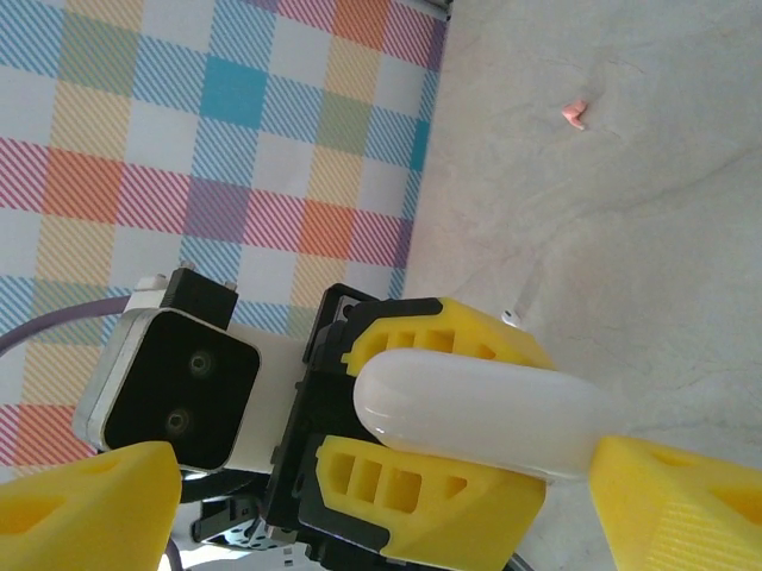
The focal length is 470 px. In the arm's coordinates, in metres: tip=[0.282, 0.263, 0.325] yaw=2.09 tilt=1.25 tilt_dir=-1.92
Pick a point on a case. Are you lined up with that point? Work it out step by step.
Case: pixel (476, 411)
Where the gripper would land, going straight down: (444, 462)
Error right in the image ≈ 0.010 m
Error up in the image ≈ 0.010 m
Image right, in the arm's axes = (cos(yaw), sin(yaw)) = (cos(2.09), sin(2.09)) = (-0.496, 0.868)
Image up, in the arm's axes = (-sin(yaw), cos(yaw)) = (-0.868, -0.496)
Move = error right × image right + error up × image up = 0.010 × (-0.496, 0.868) + 0.010 × (-0.868, -0.496) = (-0.014, 0.004) m
Target = tip + move = (0.282, 0.263) + (-0.014, 0.004) = (0.268, 0.267) m
Length of the move = √((-0.014)² + 0.004²) = 0.015 m
Lined up (within 0.02 m)? 0.015 < 0.02, so yes
